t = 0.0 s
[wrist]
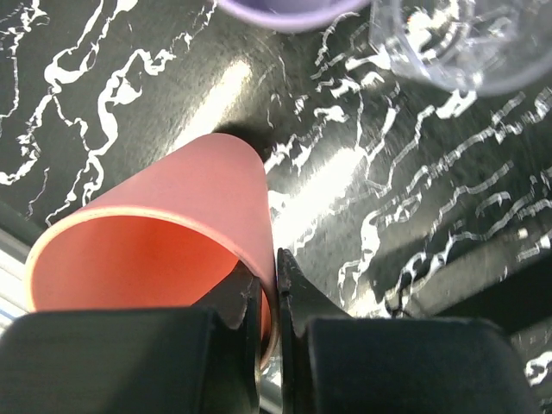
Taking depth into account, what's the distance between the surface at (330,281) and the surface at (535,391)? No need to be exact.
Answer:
Just about 9 in.
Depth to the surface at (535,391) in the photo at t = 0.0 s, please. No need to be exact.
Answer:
I'd say 13 in.
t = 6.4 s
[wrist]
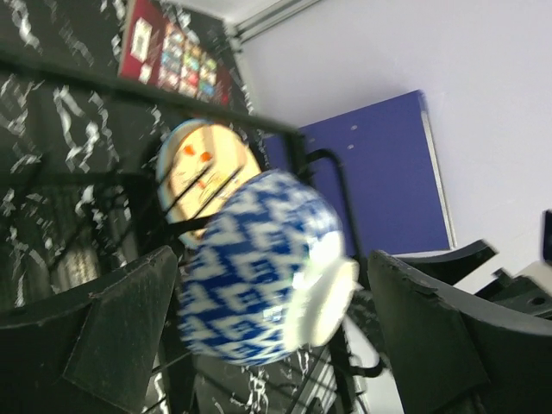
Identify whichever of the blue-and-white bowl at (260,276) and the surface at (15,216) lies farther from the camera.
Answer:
My answer is the surface at (15,216).
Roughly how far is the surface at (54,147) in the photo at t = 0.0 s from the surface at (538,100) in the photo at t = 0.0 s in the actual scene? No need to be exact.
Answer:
Estimated: 14 in.
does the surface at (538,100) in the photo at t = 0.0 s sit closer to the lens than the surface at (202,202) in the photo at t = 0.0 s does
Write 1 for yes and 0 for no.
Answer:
0
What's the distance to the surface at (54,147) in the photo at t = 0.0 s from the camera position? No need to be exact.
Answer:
Close to 10 in.
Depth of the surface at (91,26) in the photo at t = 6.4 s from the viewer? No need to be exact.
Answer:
Roughly 15 in from the viewpoint.
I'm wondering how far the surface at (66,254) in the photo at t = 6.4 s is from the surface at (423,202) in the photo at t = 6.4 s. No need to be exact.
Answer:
About 21 in apart.
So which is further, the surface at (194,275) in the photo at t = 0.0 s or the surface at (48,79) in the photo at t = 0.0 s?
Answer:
That would be the surface at (48,79) in the photo at t = 0.0 s.
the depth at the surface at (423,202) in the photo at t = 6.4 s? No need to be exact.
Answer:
It's about 23 in away.
